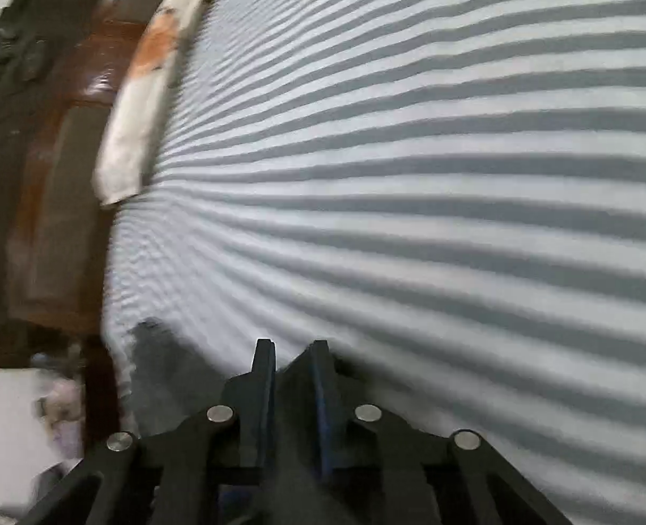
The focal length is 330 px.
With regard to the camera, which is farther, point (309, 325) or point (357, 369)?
point (309, 325)

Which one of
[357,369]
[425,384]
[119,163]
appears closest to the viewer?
[425,384]

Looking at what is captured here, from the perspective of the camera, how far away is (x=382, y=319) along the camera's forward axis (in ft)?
0.458

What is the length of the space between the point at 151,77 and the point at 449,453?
2.193ft

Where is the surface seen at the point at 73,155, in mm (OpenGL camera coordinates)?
(-781, 348, -768)

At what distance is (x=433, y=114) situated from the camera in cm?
13.4

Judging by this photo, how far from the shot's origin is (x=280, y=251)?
0.658 feet

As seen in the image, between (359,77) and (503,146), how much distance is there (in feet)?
0.339

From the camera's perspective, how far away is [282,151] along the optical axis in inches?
8.58

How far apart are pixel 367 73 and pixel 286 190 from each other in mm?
91

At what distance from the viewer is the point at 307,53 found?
0.716 feet

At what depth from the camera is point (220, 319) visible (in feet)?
0.797

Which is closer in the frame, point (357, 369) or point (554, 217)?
point (554, 217)

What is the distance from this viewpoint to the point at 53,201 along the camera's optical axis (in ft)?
2.480

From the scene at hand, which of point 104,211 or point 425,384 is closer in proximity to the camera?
point 425,384

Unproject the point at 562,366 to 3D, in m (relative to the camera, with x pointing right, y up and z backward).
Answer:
(0.080, -0.033, -0.082)

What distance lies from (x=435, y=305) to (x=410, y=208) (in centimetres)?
4.3

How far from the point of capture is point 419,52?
14.2 cm

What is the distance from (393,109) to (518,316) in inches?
4.50

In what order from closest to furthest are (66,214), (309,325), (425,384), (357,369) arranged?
(425,384)
(357,369)
(309,325)
(66,214)

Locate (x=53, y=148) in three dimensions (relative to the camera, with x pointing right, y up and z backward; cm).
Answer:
(-85.2, 37.4, -73.1)

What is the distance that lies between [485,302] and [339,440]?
0.233 feet

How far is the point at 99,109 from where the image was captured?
78.4 centimetres
